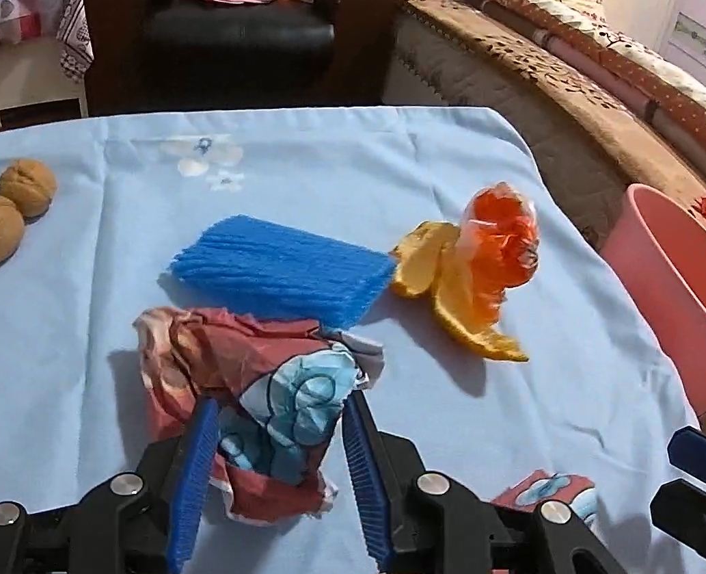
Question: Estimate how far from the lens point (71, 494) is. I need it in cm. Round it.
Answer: 11 cm or so.

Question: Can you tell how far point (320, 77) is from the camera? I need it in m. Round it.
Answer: Maybe 1.17 m.

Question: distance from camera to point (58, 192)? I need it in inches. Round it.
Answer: Close to 8 in.

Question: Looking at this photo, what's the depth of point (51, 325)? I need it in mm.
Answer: Around 146 mm.

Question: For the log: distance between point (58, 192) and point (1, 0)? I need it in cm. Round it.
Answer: Straight line: 118 cm.

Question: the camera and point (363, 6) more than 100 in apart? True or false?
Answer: false

